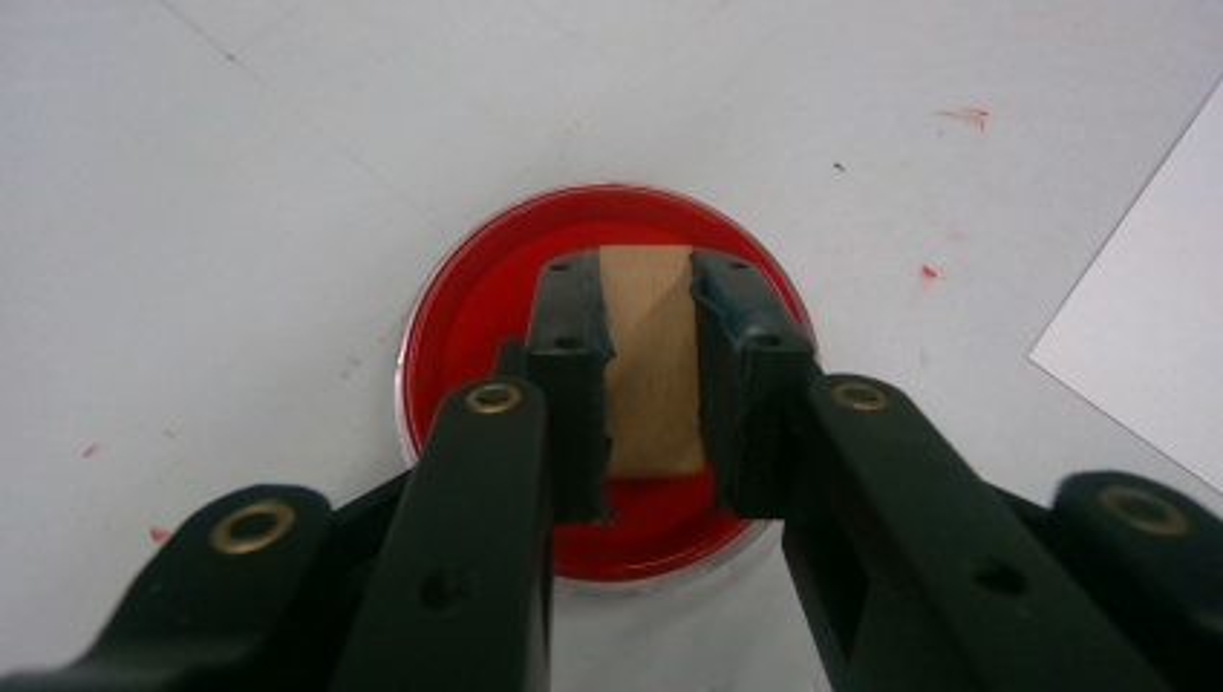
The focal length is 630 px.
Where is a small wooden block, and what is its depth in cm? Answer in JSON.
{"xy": [650, 384], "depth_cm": 9.9}
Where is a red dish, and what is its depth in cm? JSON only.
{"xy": [667, 531], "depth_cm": 11.0}
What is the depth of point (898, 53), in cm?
15.4
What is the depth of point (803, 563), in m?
0.079
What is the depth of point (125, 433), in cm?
12.8
